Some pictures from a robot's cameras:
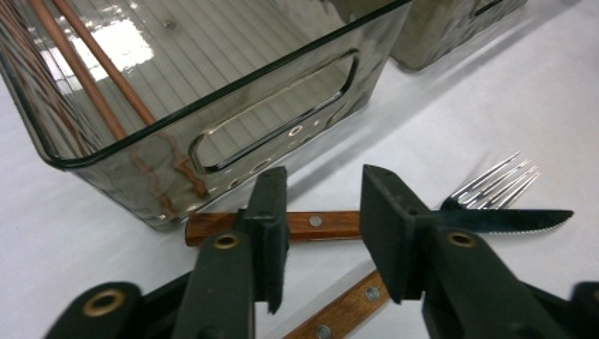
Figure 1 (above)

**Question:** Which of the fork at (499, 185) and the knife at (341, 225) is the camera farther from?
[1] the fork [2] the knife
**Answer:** [1]

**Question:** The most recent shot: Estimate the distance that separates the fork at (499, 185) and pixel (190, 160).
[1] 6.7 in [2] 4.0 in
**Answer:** [1]

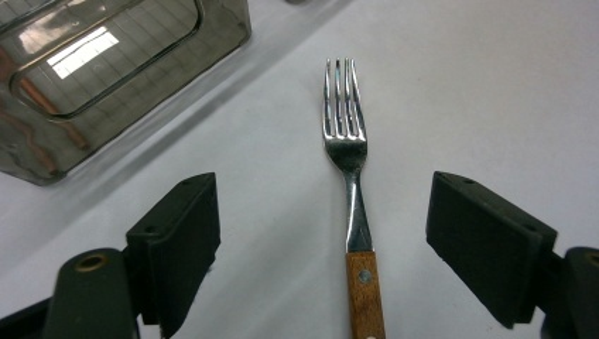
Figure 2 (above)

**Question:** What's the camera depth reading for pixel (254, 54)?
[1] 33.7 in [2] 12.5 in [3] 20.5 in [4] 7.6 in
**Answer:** [4]

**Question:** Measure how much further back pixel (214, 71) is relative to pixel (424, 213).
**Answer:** 1.2 in

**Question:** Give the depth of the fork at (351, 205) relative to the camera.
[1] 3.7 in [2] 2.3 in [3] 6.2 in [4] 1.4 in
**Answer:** [3]

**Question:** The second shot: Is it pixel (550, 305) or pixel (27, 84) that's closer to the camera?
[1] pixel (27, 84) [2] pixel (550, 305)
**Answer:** [2]

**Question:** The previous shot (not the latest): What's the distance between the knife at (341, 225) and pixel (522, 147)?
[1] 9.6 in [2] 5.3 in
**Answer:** [2]

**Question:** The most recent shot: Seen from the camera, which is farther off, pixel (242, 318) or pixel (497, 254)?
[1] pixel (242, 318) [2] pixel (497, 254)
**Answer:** [1]

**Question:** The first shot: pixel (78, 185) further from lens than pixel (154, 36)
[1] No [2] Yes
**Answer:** [1]

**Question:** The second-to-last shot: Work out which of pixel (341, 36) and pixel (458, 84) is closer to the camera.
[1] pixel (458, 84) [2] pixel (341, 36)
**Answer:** [2]

